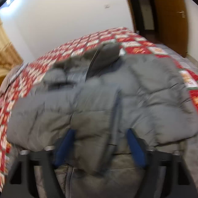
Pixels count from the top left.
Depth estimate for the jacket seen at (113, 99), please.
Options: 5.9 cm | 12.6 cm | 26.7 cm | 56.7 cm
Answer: 12.6 cm
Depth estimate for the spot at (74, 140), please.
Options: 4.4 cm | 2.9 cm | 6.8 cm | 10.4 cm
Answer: 10.4 cm
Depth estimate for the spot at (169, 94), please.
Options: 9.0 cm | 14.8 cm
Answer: 14.8 cm
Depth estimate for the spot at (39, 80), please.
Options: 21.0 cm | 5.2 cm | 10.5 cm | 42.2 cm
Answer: 42.2 cm
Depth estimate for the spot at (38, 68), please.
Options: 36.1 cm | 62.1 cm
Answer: 62.1 cm
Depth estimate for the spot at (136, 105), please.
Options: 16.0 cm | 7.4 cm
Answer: 16.0 cm
